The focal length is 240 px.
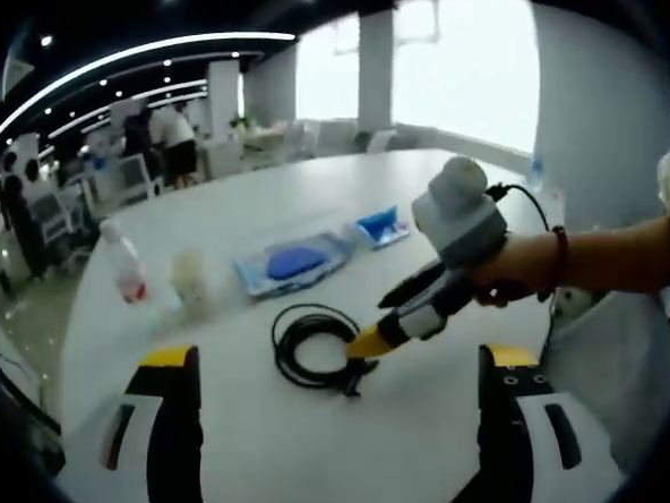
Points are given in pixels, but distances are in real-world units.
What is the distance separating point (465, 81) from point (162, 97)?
6281mm

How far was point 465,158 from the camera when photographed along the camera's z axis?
0.528ft

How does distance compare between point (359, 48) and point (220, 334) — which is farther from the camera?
point (359, 48)

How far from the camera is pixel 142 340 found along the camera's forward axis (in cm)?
25.2

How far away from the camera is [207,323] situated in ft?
0.98

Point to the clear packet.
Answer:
[292,262]

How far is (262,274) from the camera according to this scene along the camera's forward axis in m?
0.39

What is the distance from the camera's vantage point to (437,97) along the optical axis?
2017 millimetres

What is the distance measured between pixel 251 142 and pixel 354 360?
3.43 m

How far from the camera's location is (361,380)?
0.24 meters

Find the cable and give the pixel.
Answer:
(317, 346)

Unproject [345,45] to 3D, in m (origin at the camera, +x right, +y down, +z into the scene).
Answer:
(0.149, -3.030, 2.588)

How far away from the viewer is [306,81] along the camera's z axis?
3502 mm

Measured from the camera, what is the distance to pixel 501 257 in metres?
0.16

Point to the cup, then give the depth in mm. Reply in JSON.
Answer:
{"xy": [192, 278], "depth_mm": 279}

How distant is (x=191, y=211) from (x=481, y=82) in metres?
2.54

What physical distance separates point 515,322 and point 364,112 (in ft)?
10.57

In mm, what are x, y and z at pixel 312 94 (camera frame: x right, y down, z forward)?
(-392, -2716, 3528)

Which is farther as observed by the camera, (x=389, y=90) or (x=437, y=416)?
(x=389, y=90)

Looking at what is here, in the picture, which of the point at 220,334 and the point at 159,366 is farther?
the point at 220,334

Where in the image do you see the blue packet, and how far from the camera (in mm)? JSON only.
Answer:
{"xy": [380, 224], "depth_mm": 513}

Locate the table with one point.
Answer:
[306,457]
